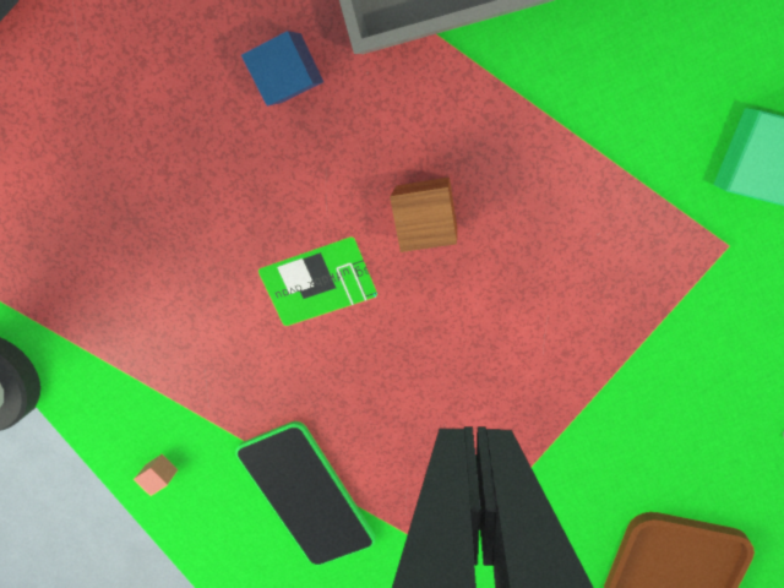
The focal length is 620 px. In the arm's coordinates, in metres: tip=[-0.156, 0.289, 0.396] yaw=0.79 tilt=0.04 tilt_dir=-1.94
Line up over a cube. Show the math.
Cube: at (424, 214)
Spot straight below the gripper: (468, 190)
Offset right in the image ~ -0.032 m
Offset up in the image ~ -0.010 m
Image right, in the arm's axes = (cos(yaw), sin(yaw)) = (cos(0.79), sin(0.79)) = (0.704, 0.710)
Image up, in the arm's axes = (-sin(yaw), cos(yaw)) = (-0.710, 0.704)
Move = offset right * image right + offset up * image up = -0.032 * (0.704, 0.710) + (-0.010) * (-0.710, 0.704) = (-0.015, -0.030) m
New position = tip + move = (-0.156, 0.289) + (-0.015, -0.030) = (-0.171, 0.259) m
Length of the move = sqrt((-0.015)**2 + (-0.030)**2) = 0.034 m
Lined up before the move (within 0.02 m)? 0.034 >= 0.02, so no
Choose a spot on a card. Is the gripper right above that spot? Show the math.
Card: at (319, 282)
Spot straight below the gripper: (468, 190)
Offset right in the image ~ -0.120 m
Offset up in the image ~ -0.078 m
Image right, in the arm's axes = (cos(yaw), sin(yaw)) = (cos(0.79), sin(0.79)) = (0.704, 0.710)
Image up, in the arm's axes = (-sin(yaw), cos(yaw)) = (-0.710, 0.704)
Move = offset right * image right + offset up * image up = -0.120 * (0.704, 0.710) + (-0.078) * (-0.710, 0.704) = (-0.029, -0.140) m
New position = tip + move = (-0.156, 0.289) + (-0.029, -0.140) = (-0.185, 0.149) m
Length of the move = sqrt((-0.029)**2 + (-0.140)**2) = 0.143 m
Lined up (within 0.02 m)? 0.143 >= 0.02, so no
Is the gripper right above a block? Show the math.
Block: at (767, 156)
Spot straight below the gripper: (468, 190)
Offset right in the image ~ 0.205 m
Offset up in the image ~ 0.032 m
Image right, in the arm's axes = (cos(yaw), sin(yaw)) = (cos(0.79), sin(0.79)) = (0.704, 0.710)
Image up, in the arm's axes = (-sin(yaw), cos(yaw)) = (-0.710, 0.704)
Move = offset right * image right + offset up * image up = 0.205 * (0.704, 0.710) + 0.032 * (-0.710, 0.704) = (0.122, 0.168) m
New position = tip + move = (-0.156, 0.289) + (0.122, 0.168) = (-0.034, 0.457) m
Length of the move = sqrt(0.122**2 + 0.168**2) = 0.208 m
Lined up (within 0.02 m)? 0.208 >= 0.02, so no
